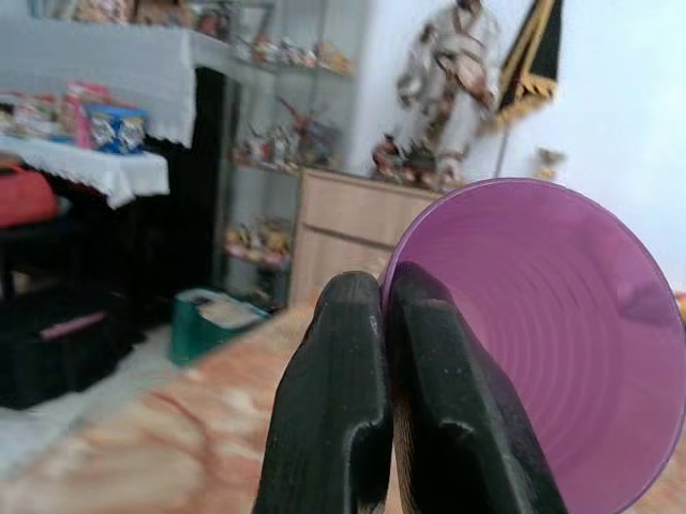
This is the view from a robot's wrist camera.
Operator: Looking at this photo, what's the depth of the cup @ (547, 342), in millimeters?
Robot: Roughly 132 millimeters
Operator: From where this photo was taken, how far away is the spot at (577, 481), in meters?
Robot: Roughly 0.099 meters
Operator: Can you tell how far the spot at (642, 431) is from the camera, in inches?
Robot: Roughly 4.0 inches
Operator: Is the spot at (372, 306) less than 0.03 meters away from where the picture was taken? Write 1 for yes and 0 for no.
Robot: 0
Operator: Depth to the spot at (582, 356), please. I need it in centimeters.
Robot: Roughly 12.4 centimeters
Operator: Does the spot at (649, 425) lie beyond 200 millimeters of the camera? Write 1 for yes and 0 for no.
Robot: 0
